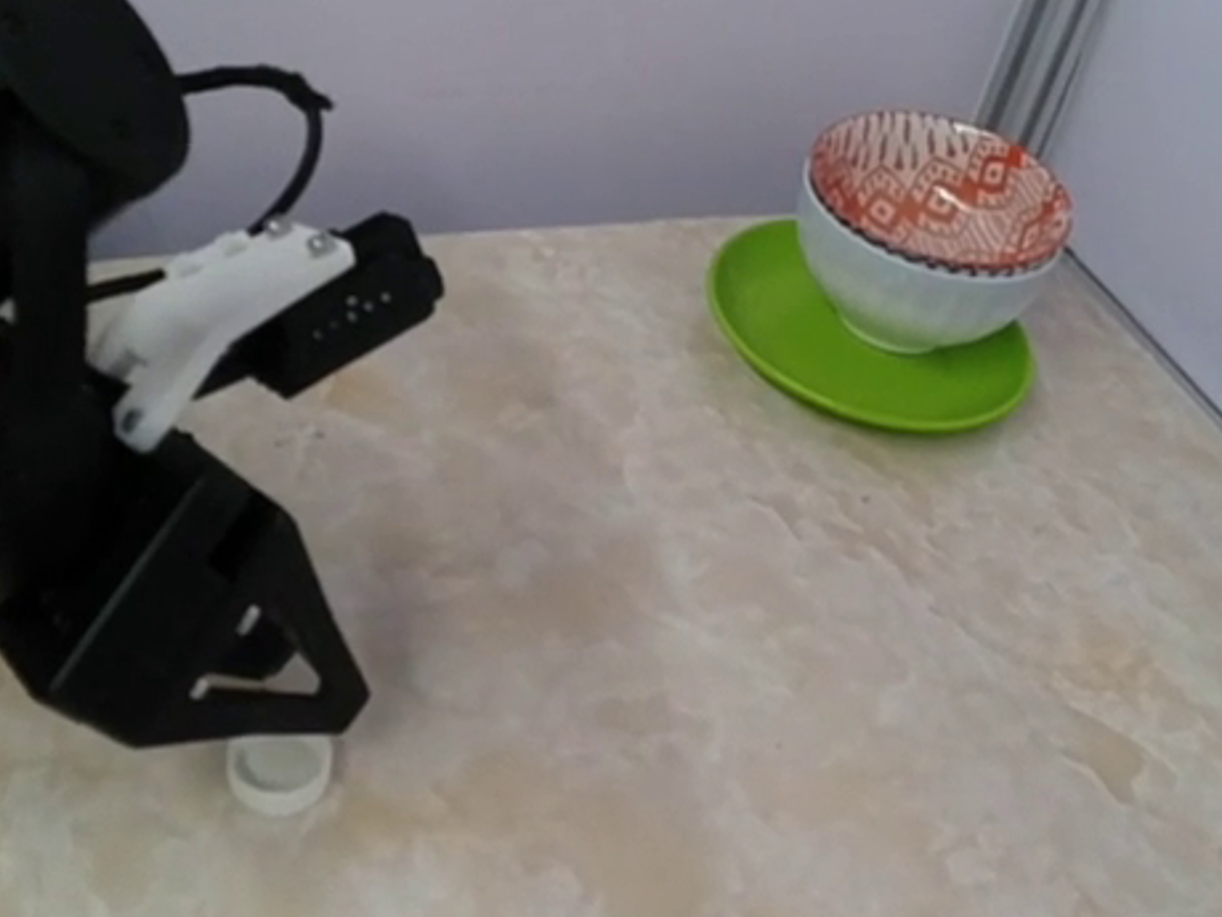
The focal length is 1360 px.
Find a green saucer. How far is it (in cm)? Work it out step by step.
Pixel: (872, 362)
Endpoints: (710, 273), (1013, 410)
Apparent span = √((1013 − 710)² + (410 − 273)²) = 333 px
Physical span ≈ 14.5 cm
Distance from the camera = focal length × physical span ÷ apparent span = 1360 × 14.5 ÷ 333 = 59.2 cm
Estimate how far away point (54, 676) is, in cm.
27.6
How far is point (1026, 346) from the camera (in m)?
0.606
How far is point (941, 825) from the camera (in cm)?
41.9
